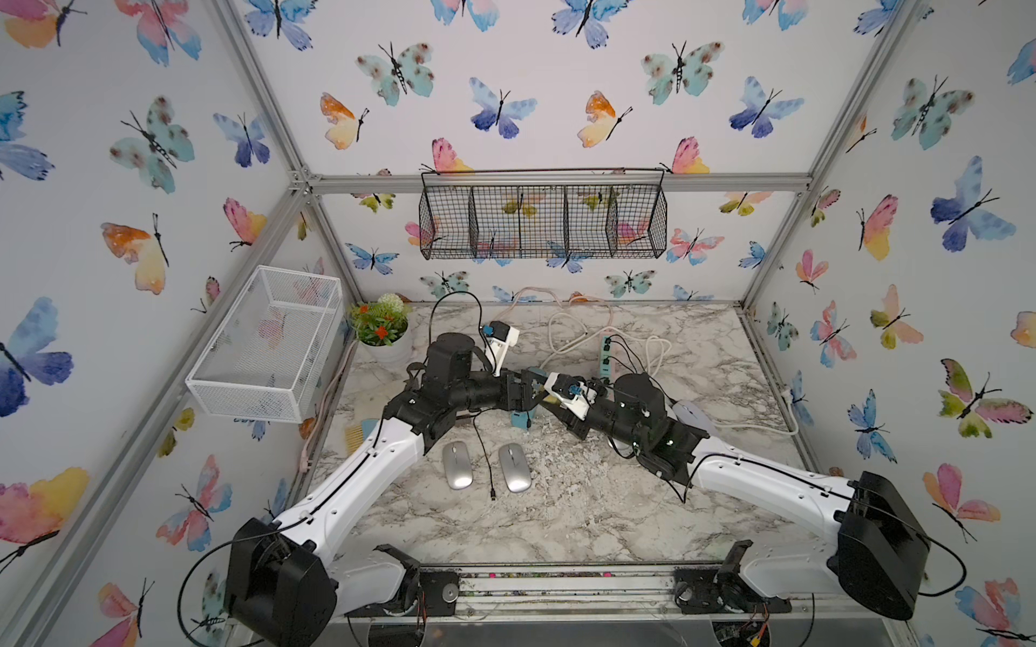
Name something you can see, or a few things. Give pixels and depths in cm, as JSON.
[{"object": "grey mouse near blue strip", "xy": [516, 469], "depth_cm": 88.9}, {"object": "black usb cable", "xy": [493, 495], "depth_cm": 87.2}, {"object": "silver mouse", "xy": [456, 456], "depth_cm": 90.9}, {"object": "pink power strip", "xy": [605, 341], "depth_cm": 104.2}, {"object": "potted plant white pot", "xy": [374, 354], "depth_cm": 102.5}, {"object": "white power cord", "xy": [550, 317], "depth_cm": 120.2}]
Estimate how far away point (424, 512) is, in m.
0.852
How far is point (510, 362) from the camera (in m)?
1.102
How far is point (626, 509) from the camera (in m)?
0.858
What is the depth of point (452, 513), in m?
0.853
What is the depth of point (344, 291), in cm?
119.3
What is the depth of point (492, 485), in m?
0.884
